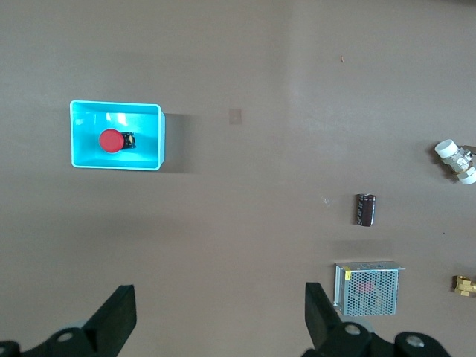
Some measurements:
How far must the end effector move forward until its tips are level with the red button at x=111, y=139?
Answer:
30.4 centimetres
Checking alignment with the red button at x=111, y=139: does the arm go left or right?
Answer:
Left
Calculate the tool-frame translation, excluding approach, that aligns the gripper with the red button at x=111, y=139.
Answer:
19.5 centimetres to the left, 10.3 centimetres up
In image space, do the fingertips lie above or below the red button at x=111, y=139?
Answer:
Below
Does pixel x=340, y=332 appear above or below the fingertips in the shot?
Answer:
Below
